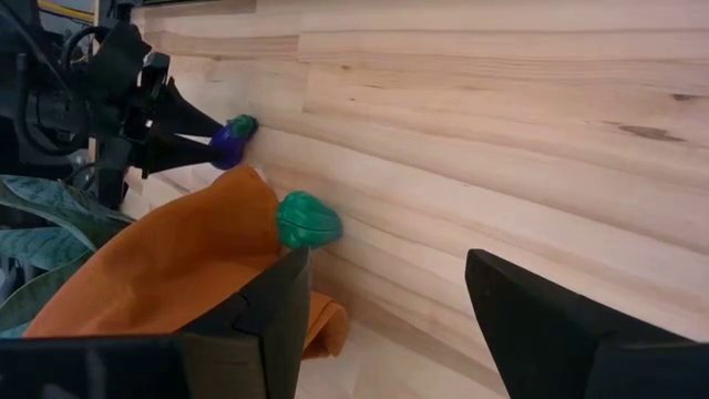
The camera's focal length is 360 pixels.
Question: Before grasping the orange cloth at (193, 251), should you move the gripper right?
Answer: nope

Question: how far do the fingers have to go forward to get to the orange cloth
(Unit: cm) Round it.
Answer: 15 cm

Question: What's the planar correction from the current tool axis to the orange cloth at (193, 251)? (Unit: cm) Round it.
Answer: 14 cm to the left; 8 cm down

